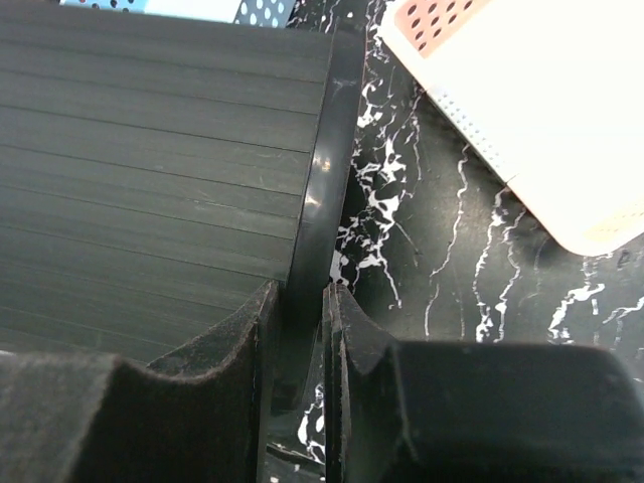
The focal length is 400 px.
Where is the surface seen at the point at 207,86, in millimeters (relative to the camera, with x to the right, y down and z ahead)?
(-45, -62, 154)

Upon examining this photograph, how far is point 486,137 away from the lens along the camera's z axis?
243 mm

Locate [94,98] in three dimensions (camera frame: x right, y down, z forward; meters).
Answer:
(-0.091, -0.059, 0.156)

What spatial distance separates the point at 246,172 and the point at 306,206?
0.090 ft

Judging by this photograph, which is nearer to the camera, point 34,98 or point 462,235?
point 34,98

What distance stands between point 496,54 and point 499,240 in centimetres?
15.1

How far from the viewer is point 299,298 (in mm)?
143

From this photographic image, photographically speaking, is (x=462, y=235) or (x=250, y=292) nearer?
(x=250, y=292)

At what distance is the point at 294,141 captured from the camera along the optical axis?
5.83 inches

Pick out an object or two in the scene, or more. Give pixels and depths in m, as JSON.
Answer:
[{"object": "ribbed wall", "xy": [152, 151], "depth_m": 0.152}]

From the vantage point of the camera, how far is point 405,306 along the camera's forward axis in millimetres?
338

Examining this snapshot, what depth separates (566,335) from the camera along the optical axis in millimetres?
294

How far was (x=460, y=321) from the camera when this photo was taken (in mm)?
321

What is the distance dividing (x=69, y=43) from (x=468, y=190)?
279mm

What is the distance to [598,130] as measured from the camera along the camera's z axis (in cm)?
29.2

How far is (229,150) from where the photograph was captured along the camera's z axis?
5.88 inches

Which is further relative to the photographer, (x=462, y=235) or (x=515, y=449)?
(x=462, y=235)

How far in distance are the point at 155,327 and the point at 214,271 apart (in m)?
0.03
